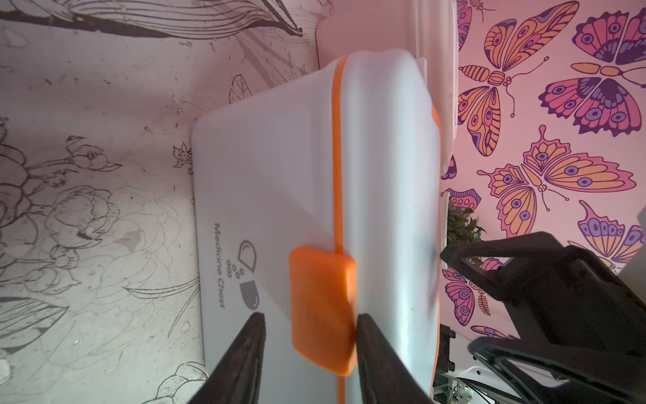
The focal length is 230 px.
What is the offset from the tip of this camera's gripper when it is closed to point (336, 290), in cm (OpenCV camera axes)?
(1.0, -1.6, -0.4)

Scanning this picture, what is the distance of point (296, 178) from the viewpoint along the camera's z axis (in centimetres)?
10.7

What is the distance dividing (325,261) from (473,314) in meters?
0.773

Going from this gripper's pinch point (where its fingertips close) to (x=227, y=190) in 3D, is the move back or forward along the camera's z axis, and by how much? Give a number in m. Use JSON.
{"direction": "forward", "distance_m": 0.043}

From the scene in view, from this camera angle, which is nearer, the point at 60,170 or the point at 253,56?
the point at 60,170

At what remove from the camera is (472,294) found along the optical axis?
64.0 cm

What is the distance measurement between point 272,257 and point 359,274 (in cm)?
4.9

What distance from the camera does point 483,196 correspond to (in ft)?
1.979

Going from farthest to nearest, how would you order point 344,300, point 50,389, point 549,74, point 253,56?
point 549,74 → point 253,56 → point 50,389 → point 344,300

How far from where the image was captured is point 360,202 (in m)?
0.092

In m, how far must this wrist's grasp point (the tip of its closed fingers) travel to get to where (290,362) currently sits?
0.039

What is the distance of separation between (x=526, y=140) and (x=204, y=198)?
722mm

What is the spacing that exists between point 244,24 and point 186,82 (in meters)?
0.087

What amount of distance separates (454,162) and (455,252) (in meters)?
0.546

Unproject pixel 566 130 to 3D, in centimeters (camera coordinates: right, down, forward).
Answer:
(57.3, -14.3, 50.7)

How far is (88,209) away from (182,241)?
0.183 ft

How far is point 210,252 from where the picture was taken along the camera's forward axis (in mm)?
157

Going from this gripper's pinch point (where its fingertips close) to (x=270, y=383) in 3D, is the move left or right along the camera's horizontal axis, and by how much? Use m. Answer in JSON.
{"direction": "left", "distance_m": 0.023}

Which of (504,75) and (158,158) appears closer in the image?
(158,158)

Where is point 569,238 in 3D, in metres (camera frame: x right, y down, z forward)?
(0.599, 0.086, 0.523)

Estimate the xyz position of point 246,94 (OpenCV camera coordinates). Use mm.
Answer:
(-62, -91, 212)

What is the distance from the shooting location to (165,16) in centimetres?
15.5

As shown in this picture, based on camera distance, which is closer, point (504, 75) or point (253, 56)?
point (253, 56)

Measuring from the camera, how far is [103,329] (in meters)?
0.131

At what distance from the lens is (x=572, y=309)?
156mm

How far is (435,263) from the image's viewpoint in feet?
0.539

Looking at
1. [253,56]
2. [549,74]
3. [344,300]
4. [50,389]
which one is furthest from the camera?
[549,74]
